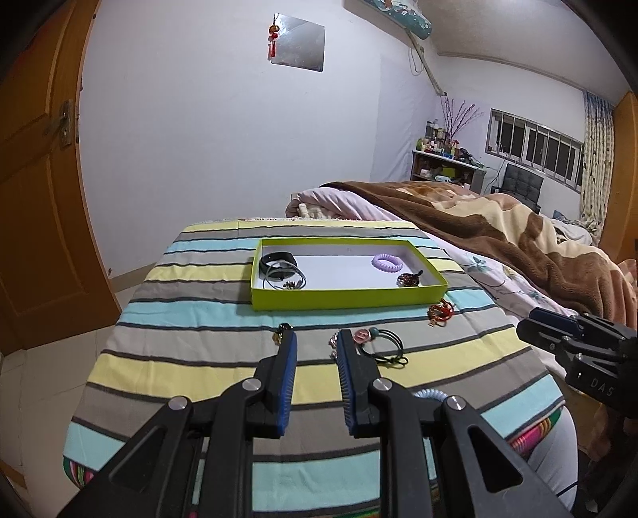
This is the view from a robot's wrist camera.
dist pixel column 357, row 401 to pixel column 195, row 169 (centimeters): 137.9
range to pixel column 195, row 169 (centimeters): 112.4
viewer distance to pixel column 178, row 99 (centimeters): 86.2
measured depth of pixel column 131, row 240 (centimeters): 105.4
sensor-to-pixel column 406, row 399 distance (centimeters): 6.8
less depth (pixel column 251, row 238 vs pixel column 179, row 380): pixel column 179, row 380
pixel column 357, row 401 depth estimate (centimeters): 7.3
pixel column 251, row 238 → pixel column 178, row 99 length (centimeters): 105.4
